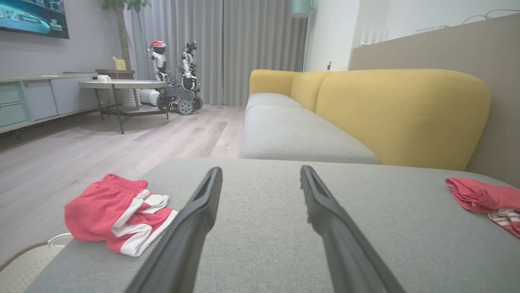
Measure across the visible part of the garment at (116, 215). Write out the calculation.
True span ≈ 12.5 cm
Edge pixels: (92, 241), (147, 183)
Span in pixels = √((147 − 92)² + (241 − 183)²) = 80 px
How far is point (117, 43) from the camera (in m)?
2.88
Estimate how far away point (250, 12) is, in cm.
327.3
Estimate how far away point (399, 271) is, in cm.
26.5
